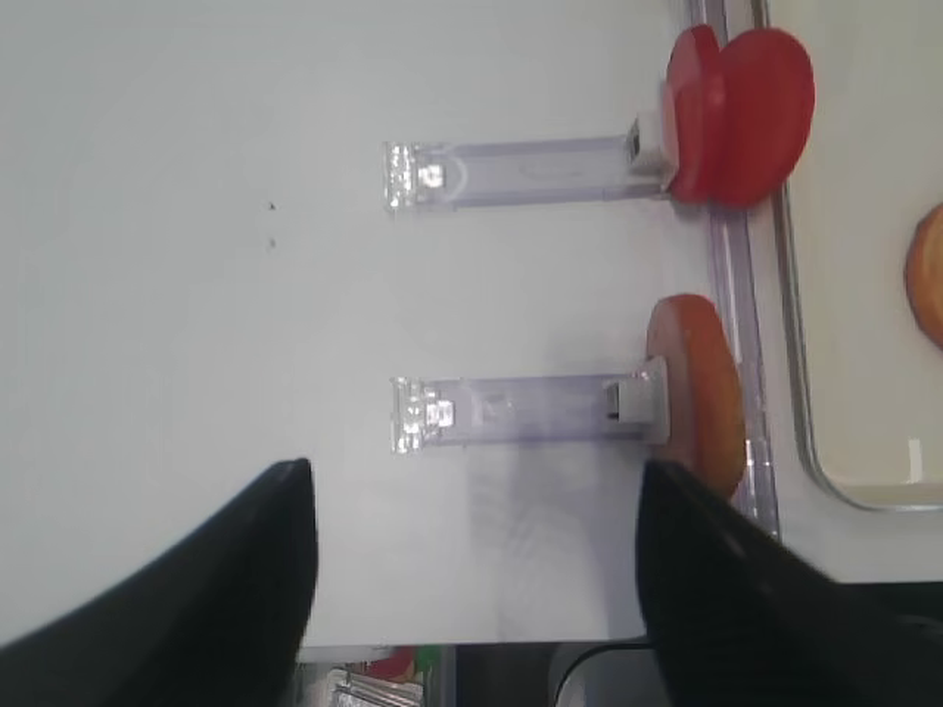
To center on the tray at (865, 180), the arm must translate right.
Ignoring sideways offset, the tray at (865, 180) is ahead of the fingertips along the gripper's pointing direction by 27 cm.
